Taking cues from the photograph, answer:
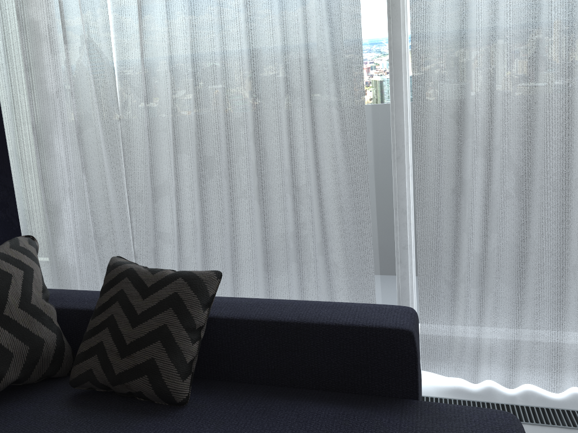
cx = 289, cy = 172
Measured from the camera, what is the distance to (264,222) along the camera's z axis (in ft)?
6.91

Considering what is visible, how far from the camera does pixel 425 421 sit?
1.28 metres

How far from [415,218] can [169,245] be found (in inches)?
43.9

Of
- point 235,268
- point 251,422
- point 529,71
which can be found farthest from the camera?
point 235,268

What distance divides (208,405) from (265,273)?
0.81 m

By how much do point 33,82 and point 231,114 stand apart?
38.7 inches

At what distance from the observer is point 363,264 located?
2057mm

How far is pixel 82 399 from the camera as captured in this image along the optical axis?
1.45 meters

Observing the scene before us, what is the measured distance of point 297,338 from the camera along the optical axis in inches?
57.9

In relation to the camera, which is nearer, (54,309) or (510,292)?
(54,309)

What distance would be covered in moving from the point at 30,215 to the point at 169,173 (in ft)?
2.63

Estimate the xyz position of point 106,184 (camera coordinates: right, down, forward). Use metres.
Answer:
(-0.87, 0.06, 2.36)

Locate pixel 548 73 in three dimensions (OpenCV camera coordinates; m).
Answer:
(0.91, -0.35, 1.75)

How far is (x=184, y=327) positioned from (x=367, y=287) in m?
0.89

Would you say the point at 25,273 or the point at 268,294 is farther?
the point at 268,294

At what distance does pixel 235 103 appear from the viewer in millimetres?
2122

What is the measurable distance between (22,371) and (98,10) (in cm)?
151

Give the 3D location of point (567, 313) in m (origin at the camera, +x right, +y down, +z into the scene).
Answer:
(1.01, 0.51, 1.82)

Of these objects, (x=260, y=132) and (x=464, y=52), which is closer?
(x=464, y=52)

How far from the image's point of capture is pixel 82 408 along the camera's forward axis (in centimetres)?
140

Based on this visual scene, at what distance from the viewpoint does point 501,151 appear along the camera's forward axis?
72.6 inches

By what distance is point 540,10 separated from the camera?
1.69m

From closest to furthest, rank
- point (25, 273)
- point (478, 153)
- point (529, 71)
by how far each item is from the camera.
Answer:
point (25, 273) → point (529, 71) → point (478, 153)
